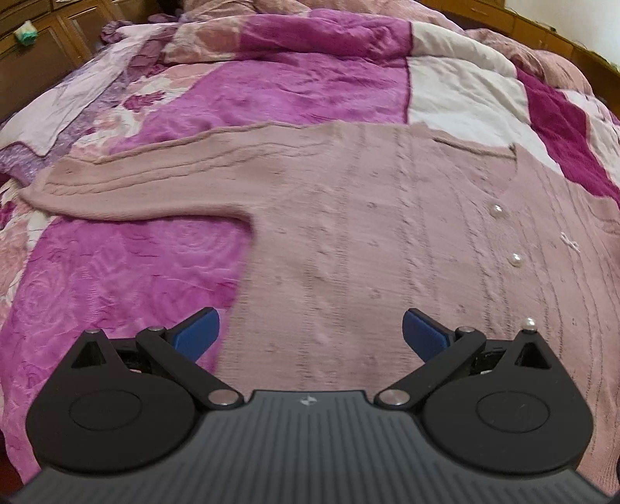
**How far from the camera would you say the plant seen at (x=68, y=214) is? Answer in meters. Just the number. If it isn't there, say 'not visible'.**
not visible

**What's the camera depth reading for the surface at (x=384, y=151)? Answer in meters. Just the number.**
0.326

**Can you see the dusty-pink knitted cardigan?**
Yes

